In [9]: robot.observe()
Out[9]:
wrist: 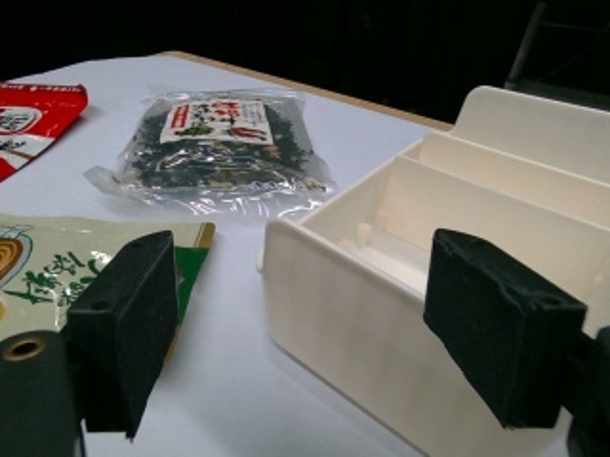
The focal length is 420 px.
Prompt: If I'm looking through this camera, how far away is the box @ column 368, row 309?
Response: Approx. 15.4 cm

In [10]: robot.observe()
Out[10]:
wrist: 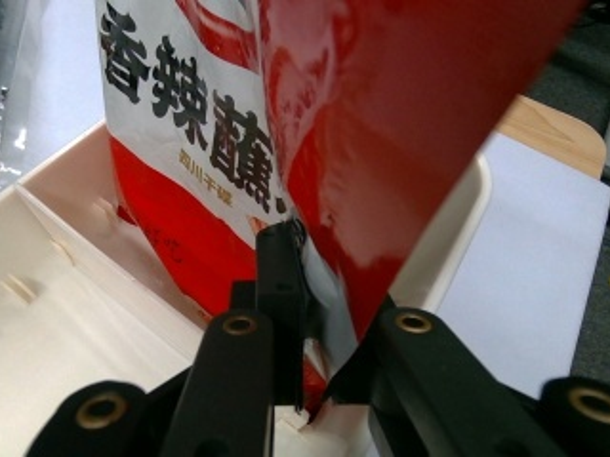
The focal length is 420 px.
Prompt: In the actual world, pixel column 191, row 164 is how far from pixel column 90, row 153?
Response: Approx. 6.6 cm

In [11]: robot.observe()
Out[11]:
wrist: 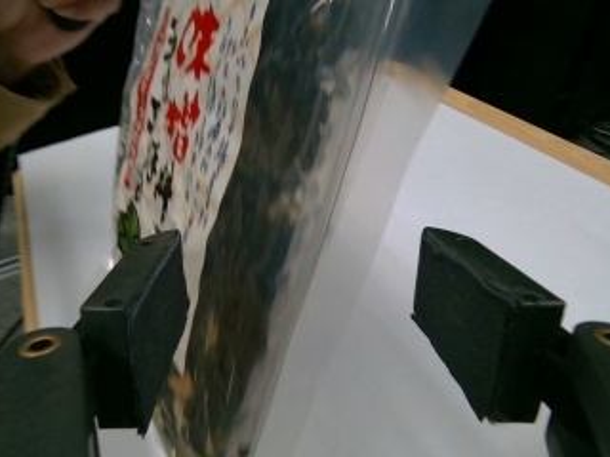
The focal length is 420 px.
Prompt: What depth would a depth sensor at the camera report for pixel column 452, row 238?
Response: Approx. 9.8 cm

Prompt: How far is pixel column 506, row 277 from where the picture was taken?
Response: Approx. 8.1 cm

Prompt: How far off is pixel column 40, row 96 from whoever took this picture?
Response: Approx. 29.8 cm

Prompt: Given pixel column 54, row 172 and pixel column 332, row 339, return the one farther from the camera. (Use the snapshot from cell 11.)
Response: Pixel column 54, row 172

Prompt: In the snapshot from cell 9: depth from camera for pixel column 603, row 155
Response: Approx. 27.0 cm

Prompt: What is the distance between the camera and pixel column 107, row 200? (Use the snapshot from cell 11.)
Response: Approx. 41.1 cm

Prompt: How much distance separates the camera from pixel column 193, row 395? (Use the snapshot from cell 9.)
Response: Approx. 19.8 cm

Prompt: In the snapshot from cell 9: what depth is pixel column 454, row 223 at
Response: Approx. 27.3 cm

